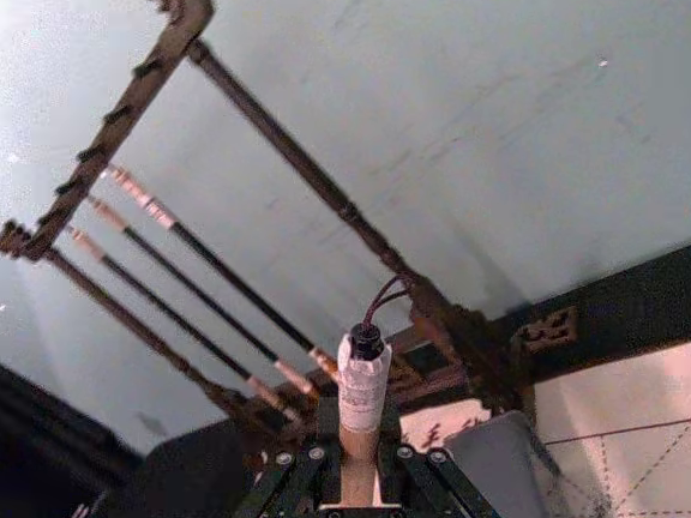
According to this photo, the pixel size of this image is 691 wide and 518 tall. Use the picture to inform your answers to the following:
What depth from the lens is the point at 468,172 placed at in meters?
0.373

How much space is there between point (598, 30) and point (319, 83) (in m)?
0.188

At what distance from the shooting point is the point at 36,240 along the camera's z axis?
0.375 m

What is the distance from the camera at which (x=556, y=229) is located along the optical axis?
38.3 cm

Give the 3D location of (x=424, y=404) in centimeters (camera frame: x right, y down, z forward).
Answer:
(7.2, 13.3, 43.2)

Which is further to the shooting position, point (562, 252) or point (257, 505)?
point (562, 252)

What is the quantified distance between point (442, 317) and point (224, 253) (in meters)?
0.285

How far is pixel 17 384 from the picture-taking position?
2.909 feet

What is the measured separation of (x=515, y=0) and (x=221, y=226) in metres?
0.330

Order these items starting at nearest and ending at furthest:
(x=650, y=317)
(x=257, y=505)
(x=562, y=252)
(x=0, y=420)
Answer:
1. (x=257, y=505)
2. (x=650, y=317)
3. (x=562, y=252)
4. (x=0, y=420)

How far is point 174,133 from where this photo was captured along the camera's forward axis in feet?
1.408

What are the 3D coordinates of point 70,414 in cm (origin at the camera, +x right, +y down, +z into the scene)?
(-54.4, 30.8, 91.4)

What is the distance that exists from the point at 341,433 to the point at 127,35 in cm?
37.6

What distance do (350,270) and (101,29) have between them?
0.303 metres

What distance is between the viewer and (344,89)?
35.8 cm

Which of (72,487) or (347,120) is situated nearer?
(347,120)

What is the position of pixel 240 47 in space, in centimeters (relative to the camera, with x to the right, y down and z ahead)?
(-8.0, -16.2, 35.9)

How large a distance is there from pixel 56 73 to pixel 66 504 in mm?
827

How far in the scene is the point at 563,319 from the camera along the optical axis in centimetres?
38.9

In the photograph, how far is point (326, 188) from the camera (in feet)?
0.914

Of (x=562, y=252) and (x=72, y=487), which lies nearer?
(x=562, y=252)

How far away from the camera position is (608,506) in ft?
0.862

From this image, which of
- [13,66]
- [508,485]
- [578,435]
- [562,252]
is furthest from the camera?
[13,66]
